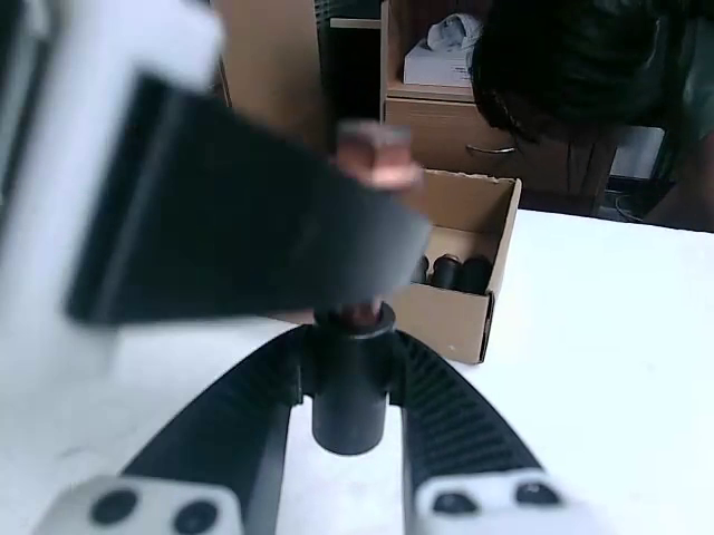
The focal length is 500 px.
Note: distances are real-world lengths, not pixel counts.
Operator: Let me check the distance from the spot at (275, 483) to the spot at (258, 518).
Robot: 1.6 centimeters
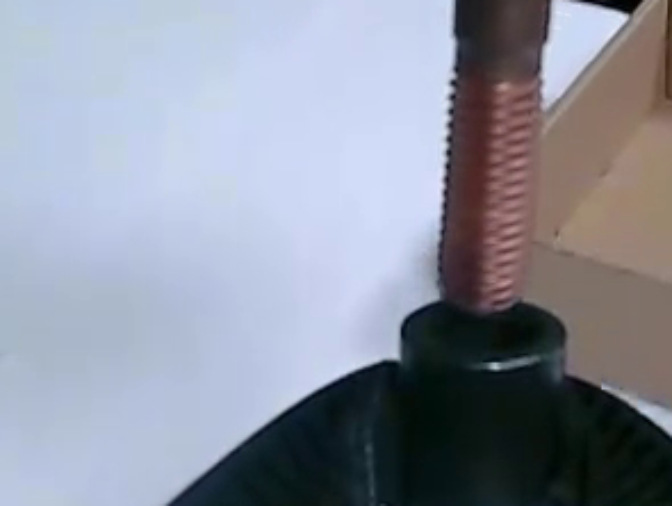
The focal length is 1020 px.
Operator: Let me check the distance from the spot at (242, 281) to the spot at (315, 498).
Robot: 25.9 centimeters
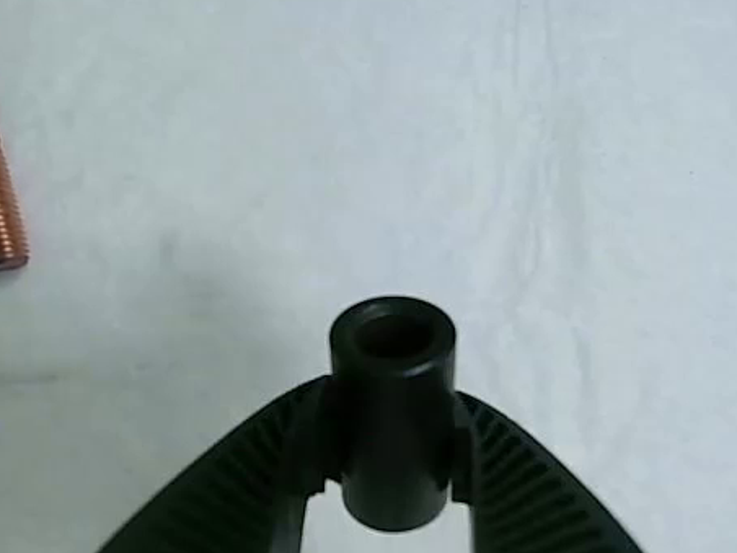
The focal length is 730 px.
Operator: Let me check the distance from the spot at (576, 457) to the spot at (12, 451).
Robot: 12.8 centimeters
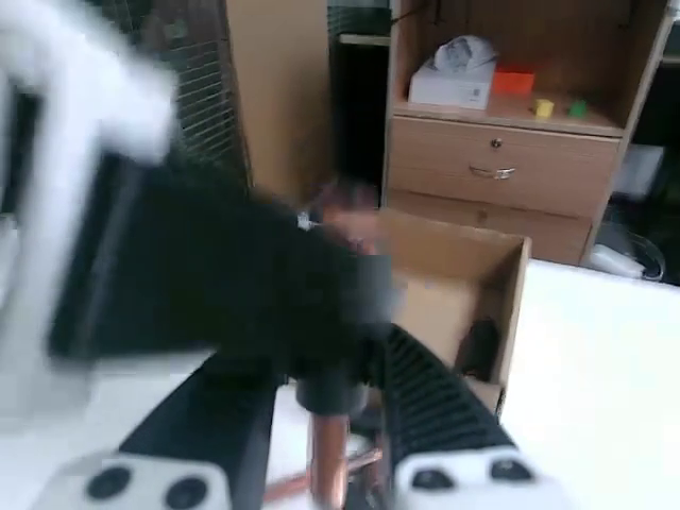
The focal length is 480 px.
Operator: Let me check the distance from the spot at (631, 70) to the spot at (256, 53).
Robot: 83.0 centimeters
